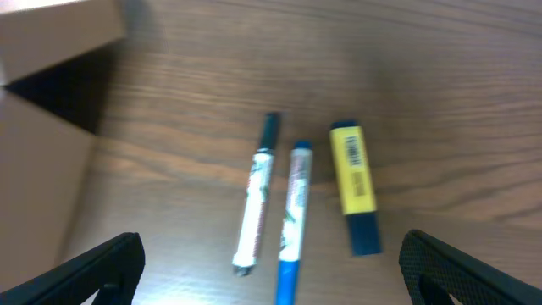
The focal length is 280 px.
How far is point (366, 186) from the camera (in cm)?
23.0
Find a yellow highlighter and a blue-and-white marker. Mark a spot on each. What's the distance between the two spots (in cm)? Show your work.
Yellow highlighter: pixel (358, 202), depth ≈ 22.8 cm
Blue-and-white marker: pixel (301, 152), depth ≈ 24.0 cm
Gap across the image ≈ 6.1 cm
Depth gap = 24.0 - 22.8 = 1.2 cm
Straight-line distance = sqrt(gap across the image^2 + depth gap^2) = sqrt(6.1^2 + 1.2^2) = 6.2 cm
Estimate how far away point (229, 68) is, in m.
0.278
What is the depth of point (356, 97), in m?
0.269
